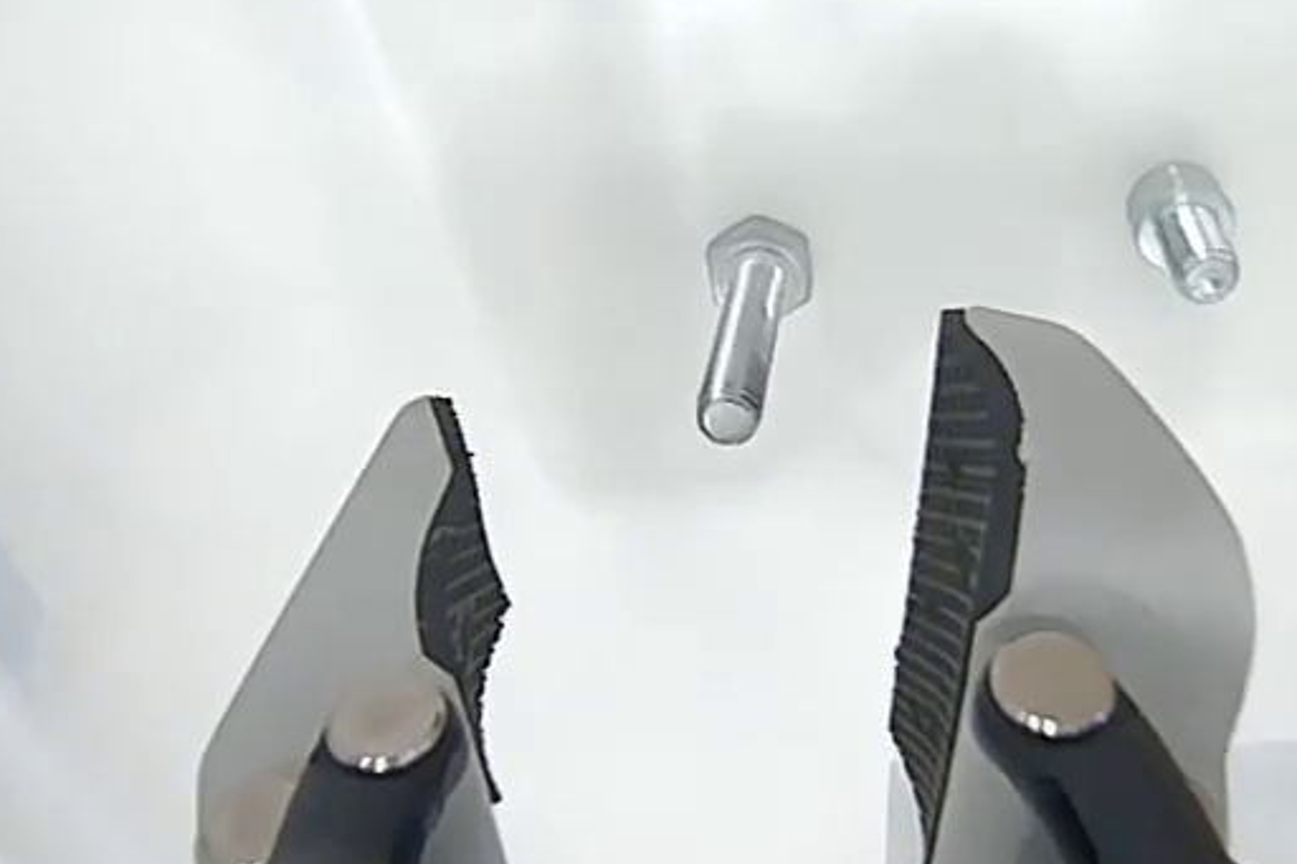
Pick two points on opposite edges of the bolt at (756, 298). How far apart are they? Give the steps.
Real span ~ 3.0 cm
Edges: (747, 439), (762, 219)
Span in the image = sqrt((762 - 747)**2 + (439 - 219)**2) = 221 px
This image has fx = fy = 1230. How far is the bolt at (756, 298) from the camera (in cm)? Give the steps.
Depth = focal length * real span / span in the image = 1230 * 3.0 / 221 = 16.7 cm
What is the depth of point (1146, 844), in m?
0.08
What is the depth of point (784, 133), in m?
0.16
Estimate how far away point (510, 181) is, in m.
0.17
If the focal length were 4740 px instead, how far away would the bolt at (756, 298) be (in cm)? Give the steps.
Depth = focal length * real span / span in the image = 4740 * 3.0 / 221 = 64.3 cm
